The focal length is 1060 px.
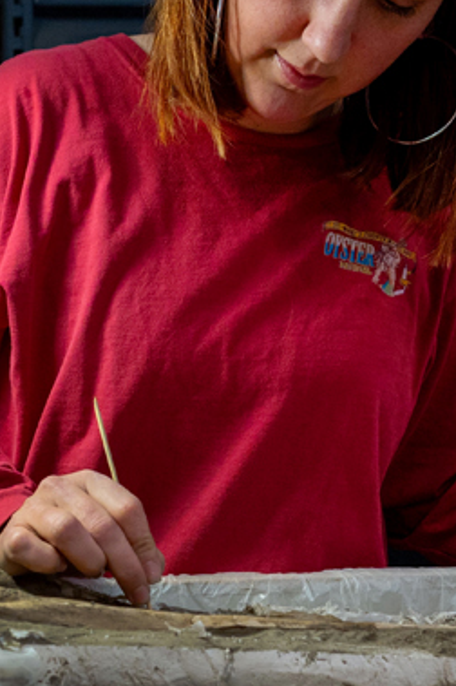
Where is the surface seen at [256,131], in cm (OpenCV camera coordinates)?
(3, -22, 111)

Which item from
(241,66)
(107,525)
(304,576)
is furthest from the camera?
(241,66)

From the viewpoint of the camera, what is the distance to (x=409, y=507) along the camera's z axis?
4.09ft

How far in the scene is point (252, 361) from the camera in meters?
1.05

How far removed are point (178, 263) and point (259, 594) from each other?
0.36 meters

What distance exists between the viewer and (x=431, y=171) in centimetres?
114

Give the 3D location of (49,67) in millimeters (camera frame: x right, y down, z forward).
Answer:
(-179, -277, 1076)

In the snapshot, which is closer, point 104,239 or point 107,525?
point 107,525

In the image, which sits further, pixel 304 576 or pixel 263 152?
pixel 263 152

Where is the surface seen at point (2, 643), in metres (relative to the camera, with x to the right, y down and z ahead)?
(-0.13, 0.17, 0.60)

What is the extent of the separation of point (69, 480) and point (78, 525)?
4cm

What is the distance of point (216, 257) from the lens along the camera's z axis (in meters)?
1.06

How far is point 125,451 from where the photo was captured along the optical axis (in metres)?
1.02

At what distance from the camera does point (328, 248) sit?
3.63 feet

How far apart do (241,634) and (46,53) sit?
2.19ft

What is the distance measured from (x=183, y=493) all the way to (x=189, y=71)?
40 centimetres

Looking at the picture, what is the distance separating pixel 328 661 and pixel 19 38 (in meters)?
1.81

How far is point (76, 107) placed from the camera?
1.06m

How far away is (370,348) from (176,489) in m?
0.25

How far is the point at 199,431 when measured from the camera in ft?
3.41

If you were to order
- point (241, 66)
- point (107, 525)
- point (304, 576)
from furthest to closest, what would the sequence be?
point (241, 66) > point (304, 576) > point (107, 525)

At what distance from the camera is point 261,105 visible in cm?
103

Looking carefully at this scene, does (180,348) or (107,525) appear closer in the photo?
(107,525)
